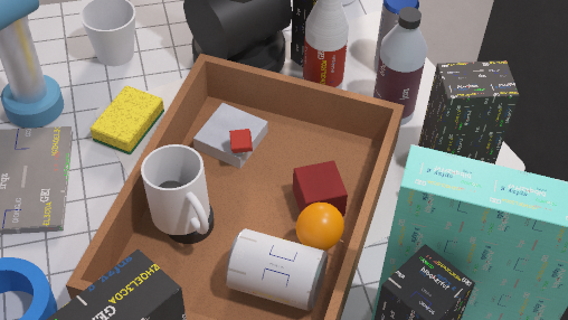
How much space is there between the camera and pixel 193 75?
1.135 meters

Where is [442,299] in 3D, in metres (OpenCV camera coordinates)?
(0.153, 0.135, 0.773)

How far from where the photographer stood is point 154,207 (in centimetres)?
99.9

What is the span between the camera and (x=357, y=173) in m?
1.123

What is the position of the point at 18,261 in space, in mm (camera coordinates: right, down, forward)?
(-312, 119, 973)

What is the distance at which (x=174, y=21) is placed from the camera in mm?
1319

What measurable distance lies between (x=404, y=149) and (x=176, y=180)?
0.331m

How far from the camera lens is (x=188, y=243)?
104.3cm

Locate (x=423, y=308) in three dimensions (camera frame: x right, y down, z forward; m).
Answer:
(0.133, 0.142, 0.766)

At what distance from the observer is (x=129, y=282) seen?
76.7 cm

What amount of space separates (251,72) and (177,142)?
0.467ft

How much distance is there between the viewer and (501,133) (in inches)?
41.63

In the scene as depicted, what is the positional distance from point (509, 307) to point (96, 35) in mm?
700

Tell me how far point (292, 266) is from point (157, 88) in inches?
16.28

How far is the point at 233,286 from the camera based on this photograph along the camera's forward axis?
3.178ft

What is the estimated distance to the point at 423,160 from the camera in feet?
2.558
